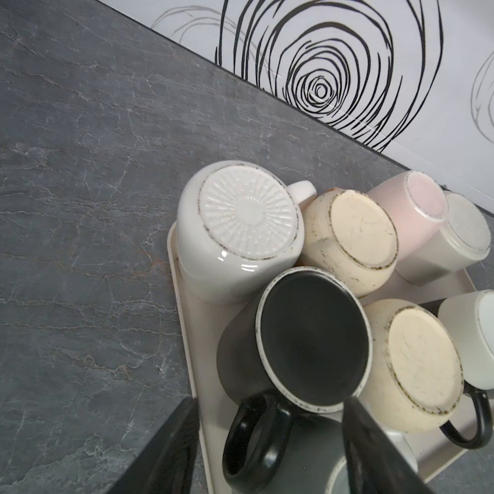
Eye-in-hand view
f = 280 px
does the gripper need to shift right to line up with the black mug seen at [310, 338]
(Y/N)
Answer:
Y.
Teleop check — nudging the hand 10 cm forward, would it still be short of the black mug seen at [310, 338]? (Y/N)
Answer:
N.
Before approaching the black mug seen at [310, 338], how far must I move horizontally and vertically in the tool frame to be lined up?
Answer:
2.4 cm to the right, then 2.8 cm down.
